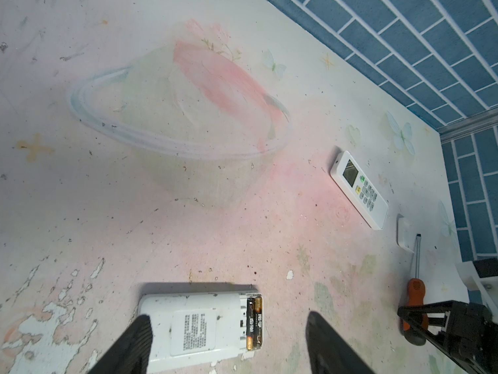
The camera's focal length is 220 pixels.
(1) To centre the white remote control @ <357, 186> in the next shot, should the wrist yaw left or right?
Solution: right
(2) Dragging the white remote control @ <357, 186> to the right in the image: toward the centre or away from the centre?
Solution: away from the centre
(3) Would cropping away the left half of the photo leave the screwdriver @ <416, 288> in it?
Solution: yes
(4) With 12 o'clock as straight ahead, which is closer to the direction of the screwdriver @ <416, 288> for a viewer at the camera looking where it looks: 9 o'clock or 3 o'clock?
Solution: 3 o'clock
